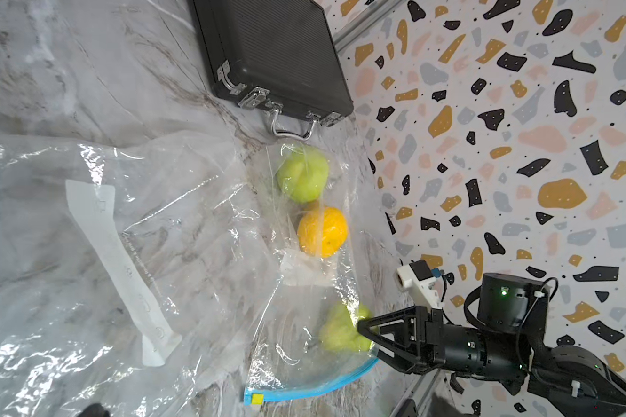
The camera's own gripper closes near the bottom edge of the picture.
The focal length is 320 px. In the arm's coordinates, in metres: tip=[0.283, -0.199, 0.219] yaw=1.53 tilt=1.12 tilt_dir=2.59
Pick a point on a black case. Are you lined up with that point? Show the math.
Black case: pixel (274, 68)
Spot straight below the gripper: (66, 403)
Gap right in the image ≈ 0.137 m
Gap up in the image ≈ 0.373 m
Image right, in the arm's axes = (cos(yaw), sin(yaw)) = (cos(1.53), sin(1.53)) = (0.041, 0.999)
Image up, in the arm's axes = (-sin(yaw), cos(yaw)) = (-0.999, 0.041)
Move = gap right × image right + gap up × image up = 0.137 × (0.041, 0.999) + 0.373 × (-0.999, 0.041) = (-0.367, 0.152) m
New position = tip + move = (0.283, -0.199) + (-0.367, 0.152) = (-0.084, -0.047) m
Distance to move = √((-0.367)² + 0.152²) = 0.397 m
Lined up (within 0.02 m)? 0.397 ≥ 0.02, so no
